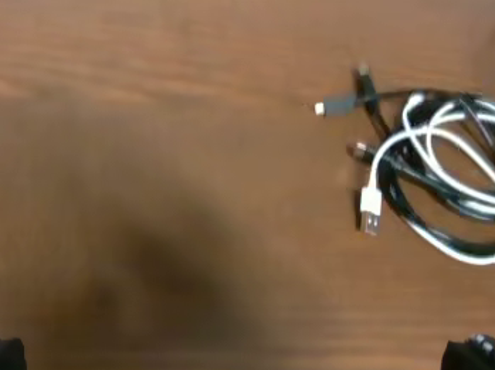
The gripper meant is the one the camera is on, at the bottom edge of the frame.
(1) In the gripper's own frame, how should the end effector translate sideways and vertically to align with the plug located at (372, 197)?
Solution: 8.2 cm to the right / 4.9 cm down
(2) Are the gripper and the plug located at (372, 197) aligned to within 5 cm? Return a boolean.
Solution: false
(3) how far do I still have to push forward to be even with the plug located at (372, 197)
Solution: 17.9 cm
